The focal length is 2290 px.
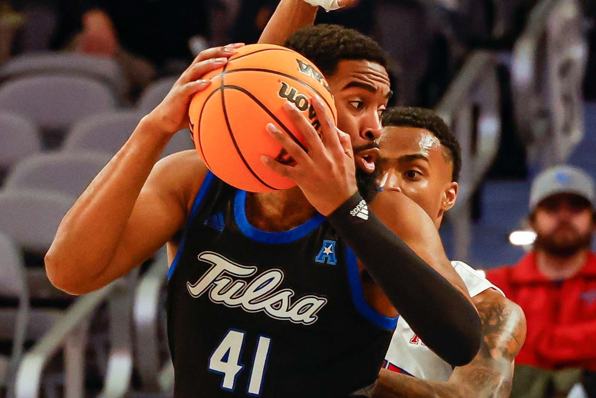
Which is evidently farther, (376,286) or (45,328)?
(45,328)

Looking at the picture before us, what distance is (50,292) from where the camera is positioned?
489 inches

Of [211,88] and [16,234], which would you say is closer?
[211,88]

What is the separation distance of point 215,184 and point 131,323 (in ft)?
26.5

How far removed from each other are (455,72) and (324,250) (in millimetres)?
10928

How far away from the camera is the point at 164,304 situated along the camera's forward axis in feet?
40.2

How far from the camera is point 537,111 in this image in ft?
46.1

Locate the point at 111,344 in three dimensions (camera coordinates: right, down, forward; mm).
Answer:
(-899, 701, 11028)

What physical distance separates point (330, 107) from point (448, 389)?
1.53 m

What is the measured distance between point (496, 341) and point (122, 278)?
5.11m

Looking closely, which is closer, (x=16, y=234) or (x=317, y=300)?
(x=317, y=300)

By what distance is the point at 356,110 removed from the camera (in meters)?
4.69

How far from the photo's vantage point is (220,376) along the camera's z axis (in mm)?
4679

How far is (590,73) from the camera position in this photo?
16628mm

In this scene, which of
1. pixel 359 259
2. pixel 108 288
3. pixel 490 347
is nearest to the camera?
pixel 359 259

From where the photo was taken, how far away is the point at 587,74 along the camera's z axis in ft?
54.6

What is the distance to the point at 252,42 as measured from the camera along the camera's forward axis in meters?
14.0

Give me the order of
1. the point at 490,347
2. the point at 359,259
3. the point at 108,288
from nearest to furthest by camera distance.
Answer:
the point at 359,259
the point at 490,347
the point at 108,288

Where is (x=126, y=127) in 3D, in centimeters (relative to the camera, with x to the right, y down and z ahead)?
(-103, -43, 1377)

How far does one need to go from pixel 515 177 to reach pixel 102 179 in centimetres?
1114

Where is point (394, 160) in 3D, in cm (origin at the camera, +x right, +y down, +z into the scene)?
(26, -10, 615)

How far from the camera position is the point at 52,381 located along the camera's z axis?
12.0 meters

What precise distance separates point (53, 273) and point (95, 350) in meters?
8.14
